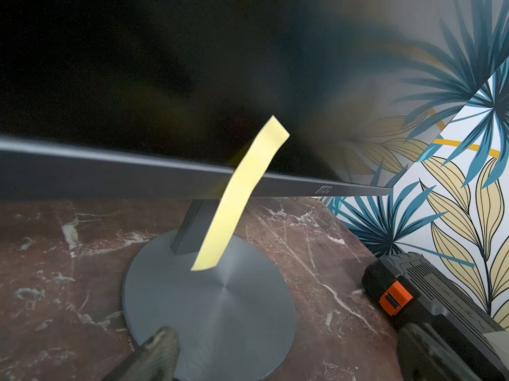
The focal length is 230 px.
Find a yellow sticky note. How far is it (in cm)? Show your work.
Position in the image: (273, 135)
Opposite edges: (196, 270), (279, 122)
Size in pixels = sqrt((279 - 196)^2 + (270 - 122)^2) = 170 px
Real size ≈ 7.5 cm
Distance = focal length * real size / size in pixels = 230 * 7.5 / 170 = 10.1 cm
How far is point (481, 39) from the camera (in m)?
0.213
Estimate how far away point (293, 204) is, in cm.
63.3
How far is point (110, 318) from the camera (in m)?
0.198
